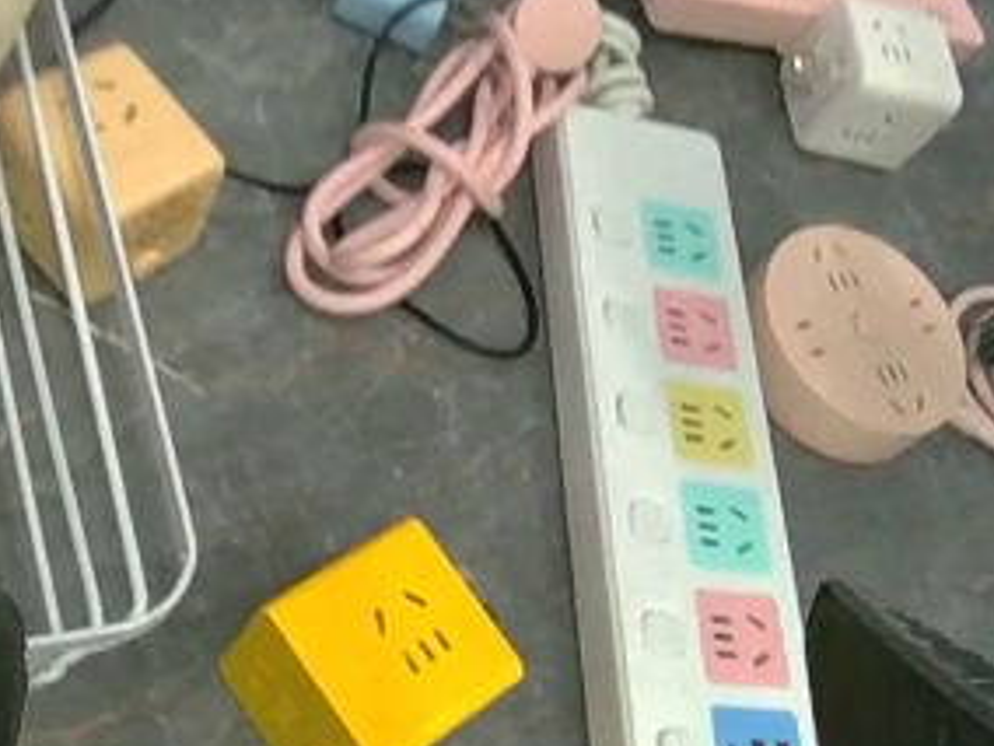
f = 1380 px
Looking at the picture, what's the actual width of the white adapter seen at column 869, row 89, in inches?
3.2 inches
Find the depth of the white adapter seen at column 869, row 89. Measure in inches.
24.0 inches
